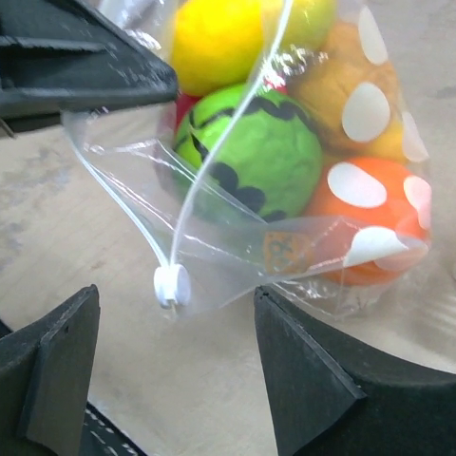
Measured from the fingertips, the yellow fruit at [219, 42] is 5.7 inches away.
